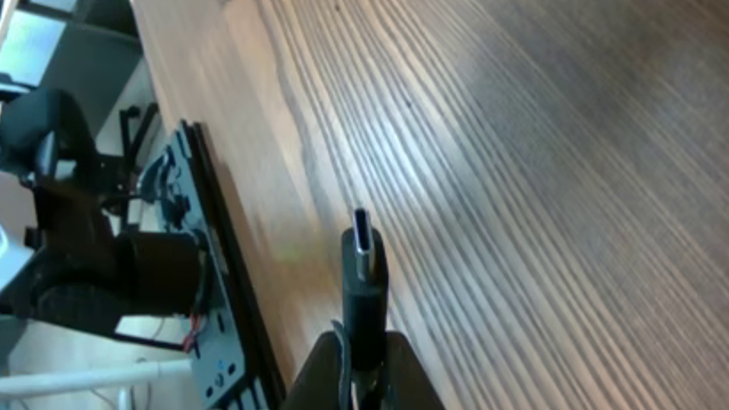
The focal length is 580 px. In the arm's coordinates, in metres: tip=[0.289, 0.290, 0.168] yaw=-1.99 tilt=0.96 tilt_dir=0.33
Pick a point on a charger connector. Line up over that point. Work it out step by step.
Charger connector: at (362, 267)
Going straight down, the gripper lands at: (692, 310)
Error right in the image ≈ 0.005 m, after correcting for the viewing angle (in raw pixels, the point is left of the landing spot)
Error up in the image ≈ 0.015 m
Image right, in the arm's axes = (cos(yaw), sin(yaw)) = (cos(-1.99), sin(-1.99)) = (-0.407, -0.913)
Image up, in the arm's axes = (-sin(yaw), cos(yaw)) = (0.913, -0.407)
Move = error right × image right + error up × image up = 0.005 × (-0.407, -0.913) + 0.015 × (0.913, -0.407) = (0.012, -0.011) m
Target = tip + move = (0.289, 0.290) + (0.012, -0.011) = (0.301, 0.279) m
Length of the move = √(0.012² + (-0.011)²) = 0.016 m
Lined up already (within 0.02 m)? 0.016 < 0.02, so yes
